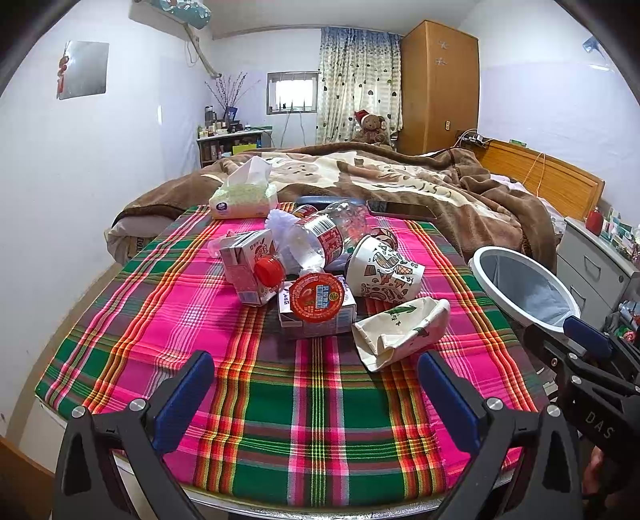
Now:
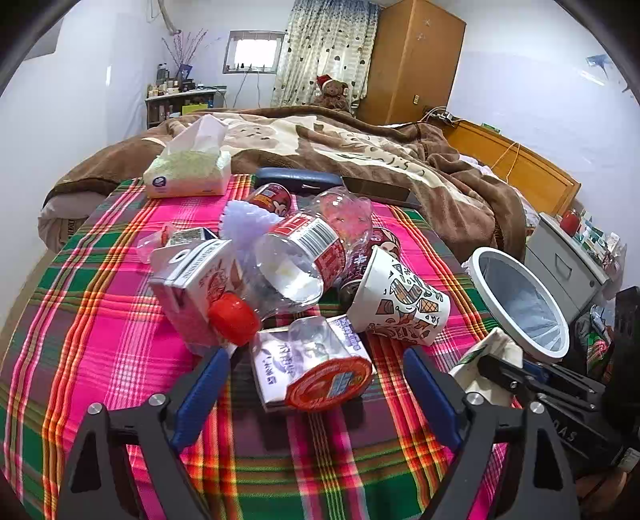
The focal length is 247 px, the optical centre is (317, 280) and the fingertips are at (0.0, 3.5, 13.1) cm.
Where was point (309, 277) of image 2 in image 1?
[316, 248]
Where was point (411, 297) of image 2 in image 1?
[390, 263]
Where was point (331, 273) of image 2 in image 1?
[330, 246]
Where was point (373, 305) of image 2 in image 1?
[361, 269]
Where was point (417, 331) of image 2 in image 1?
[398, 290]
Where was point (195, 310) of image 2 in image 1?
[246, 263]
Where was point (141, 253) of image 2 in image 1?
[209, 251]
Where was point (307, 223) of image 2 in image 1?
[316, 218]
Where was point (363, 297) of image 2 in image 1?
[354, 264]
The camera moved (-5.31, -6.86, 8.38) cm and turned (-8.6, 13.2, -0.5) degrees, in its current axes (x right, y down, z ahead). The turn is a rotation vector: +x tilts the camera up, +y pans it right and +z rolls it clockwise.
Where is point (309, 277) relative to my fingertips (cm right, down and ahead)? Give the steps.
Same point in image 1: (316, 248)
Lens distortion: small
With the camera's turn undone = (316, 248) rotated by (8.6, -13.2, 0.5) degrees = (257, 207)
Shift in y = 207 - 277 = -70 px
Pixels from centre = 207 - 280 = -73 px
Depth = (focal length * move down - pixels from centre * move ahead) / shift = (247 * (-6.86) - (-73) * 8.38) / (-70) = (-1694.42 - (-611.74)) / (-70) = -1082.68 / (-70) = 15.5 cm
Right of the camera = (x - centre x) * depth / focal length = (309 - 317) * 15.5 / 247 = -0.5 cm
Down from the camera = (y - centre y) * depth / focal length = (277 - 280) * 15.5 / 247 = -0.2 cm
Offset = (right, down, depth) - fingertips = (-0.5, -0.2, 15.5) - (0.0, 3.5, 13.1) = (-0.5, -3.7, 2.4) cm
Is that point where the fingertips would close? no
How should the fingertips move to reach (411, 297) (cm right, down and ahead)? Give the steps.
Same point in image 1: (390, 263)
Lens distortion: small
With the camera's turn undone = (390, 263) rotated by (8.6, -13.2, 0.5) degrees = (332, 227)
Shift in x = 332 - 411 = -79 px
Pixels from centre = 332 - 317 = 15 px
Depth = (focal length * move right - pixels from centre * move ahead) / shift = (247 * (-5.31) - 15 * 8.38) / (-79) = (-1311.57 - 125.7) / (-79) = -1437.27 / (-79) = 18.2 cm
Right of the camera ≈ 7.3 cm
Down from the camera ≈ 1.3 cm
Offset = (right, down, depth) - fingertips = (7.3, 1.3, 18.2) - (0.0, 3.5, 13.1) = (7.3, -2.2, 5.1) cm
Is that point where the fingertips would close? no
